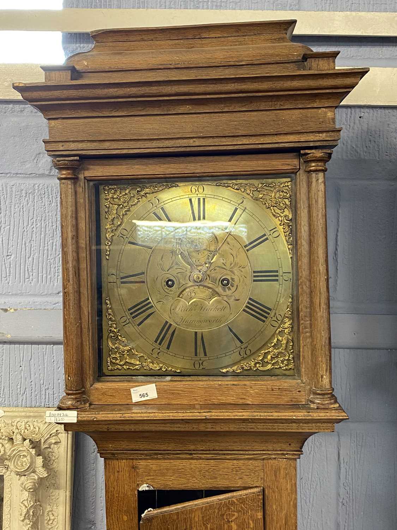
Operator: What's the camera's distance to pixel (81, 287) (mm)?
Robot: It's 1121 mm away.
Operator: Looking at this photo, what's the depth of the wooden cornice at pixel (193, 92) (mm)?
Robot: The depth is 1077 mm.
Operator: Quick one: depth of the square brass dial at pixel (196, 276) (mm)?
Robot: Looks like 1128 mm.
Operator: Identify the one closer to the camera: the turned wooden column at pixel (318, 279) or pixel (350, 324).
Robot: The turned wooden column at pixel (318, 279), I think.
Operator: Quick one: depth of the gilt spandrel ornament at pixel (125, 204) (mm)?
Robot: About 1137 mm from the camera.
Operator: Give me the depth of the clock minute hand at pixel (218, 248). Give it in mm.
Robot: Estimated at 1128 mm.
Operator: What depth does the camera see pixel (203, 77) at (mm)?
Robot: 1070 mm or so.
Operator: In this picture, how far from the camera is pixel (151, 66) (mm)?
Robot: About 1090 mm from the camera.
